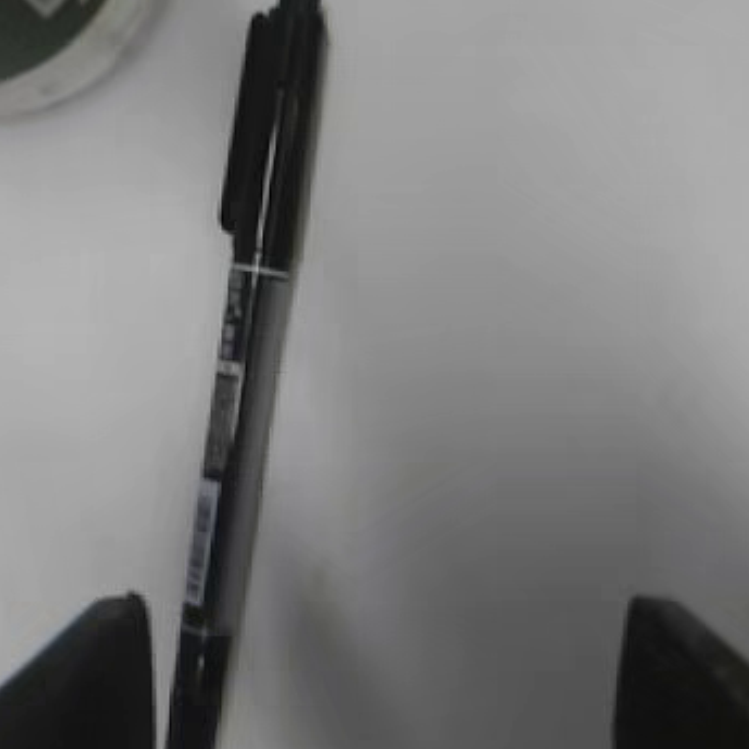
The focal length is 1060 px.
The distance separating the pen near (x=239, y=374) from the fingertips is 8 centimetres.
